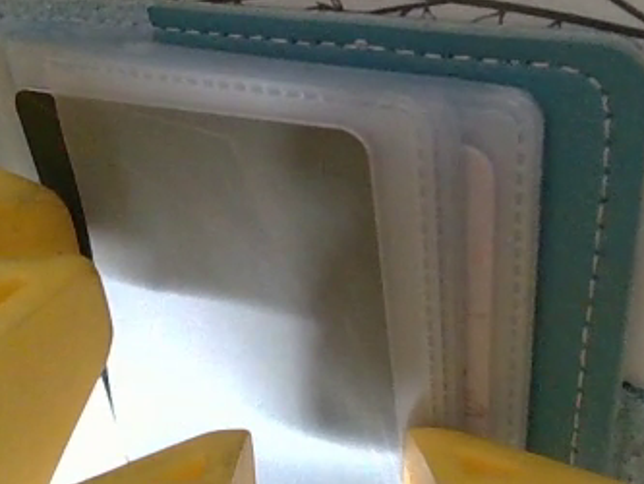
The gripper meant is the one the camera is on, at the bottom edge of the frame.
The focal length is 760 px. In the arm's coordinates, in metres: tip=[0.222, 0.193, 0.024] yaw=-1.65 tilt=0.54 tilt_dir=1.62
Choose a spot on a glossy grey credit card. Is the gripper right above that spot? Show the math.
Glossy grey credit card: pixel (260, 291)
Going straight down, the gripper lands at: (361, 420)
Offset right in the picture ≈ -0.014 m
Offset up in the picture ≈ 0.016 m
Picture right, in the arm's axes = (cos(yaw), sin(yaw)) = (cos(-1.65), sin(-1.65)) = (-0.079, -0.997)
Picture up, in the arm's axes = (-sin(yaw), cos(yaw)) = (0.997, -0.079)
Move = offset right * picture right + offset up * picture up = -0.014 * (-0.079, -0.997) + 0.016 * (0.997, -0.079) = (0.017, 0.013) m
New position = tip + move = (0.222, 0.193) + (0.017, 0.013) = (0.239, 0.206) m
Length of the move = sqrt(0.017^2 + 0.013^2) = 0.021 m
Lined up (within 0.02 m)? 0.021 >= 0.02, so no
